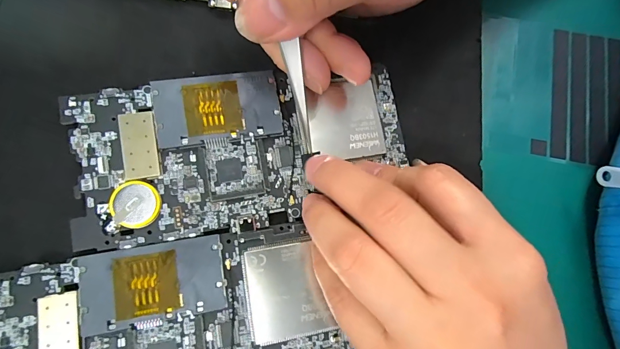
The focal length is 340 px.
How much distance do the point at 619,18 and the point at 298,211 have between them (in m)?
0.259

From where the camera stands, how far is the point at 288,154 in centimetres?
16.7

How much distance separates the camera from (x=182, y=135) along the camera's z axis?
15.5 cm

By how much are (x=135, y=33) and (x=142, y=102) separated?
4.0 cm

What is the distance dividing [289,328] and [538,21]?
27.3cm

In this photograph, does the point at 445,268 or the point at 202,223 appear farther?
the point at 202,223

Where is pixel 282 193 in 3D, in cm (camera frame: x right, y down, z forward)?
(-1.3, 0.9, 16.3)

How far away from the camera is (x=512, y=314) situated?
0.109 metres

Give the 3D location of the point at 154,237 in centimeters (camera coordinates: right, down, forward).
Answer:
(-6.8, 2.8, 14.9)

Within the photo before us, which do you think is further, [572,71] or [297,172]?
[572,71]

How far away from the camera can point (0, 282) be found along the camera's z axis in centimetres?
13.7

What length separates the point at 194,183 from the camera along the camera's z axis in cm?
15.6

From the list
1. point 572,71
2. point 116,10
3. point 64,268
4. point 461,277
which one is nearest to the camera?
point 461,277

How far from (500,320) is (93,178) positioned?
0.165m

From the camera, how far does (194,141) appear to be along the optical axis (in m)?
0.155

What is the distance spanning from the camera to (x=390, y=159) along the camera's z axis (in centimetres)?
17.5

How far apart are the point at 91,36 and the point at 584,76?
294 mm

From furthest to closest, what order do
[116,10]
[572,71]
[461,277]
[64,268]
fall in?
[572,71] → [116,10] → [64,268] → [461,277]

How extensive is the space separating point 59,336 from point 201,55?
13.8 centimetres

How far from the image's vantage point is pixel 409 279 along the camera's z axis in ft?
0.378

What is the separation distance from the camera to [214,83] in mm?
161

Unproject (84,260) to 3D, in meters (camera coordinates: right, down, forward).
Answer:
(-0.094, 0.036, 0.143)

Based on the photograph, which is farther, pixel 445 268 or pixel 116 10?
pixel 116 10
